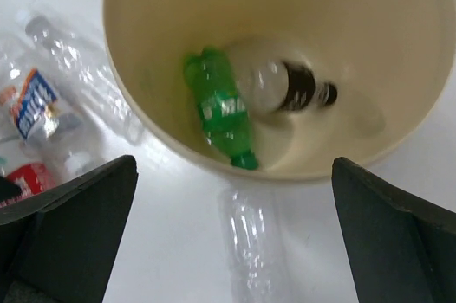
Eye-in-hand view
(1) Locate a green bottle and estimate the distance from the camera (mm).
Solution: (x=221, y=112), 365 mm
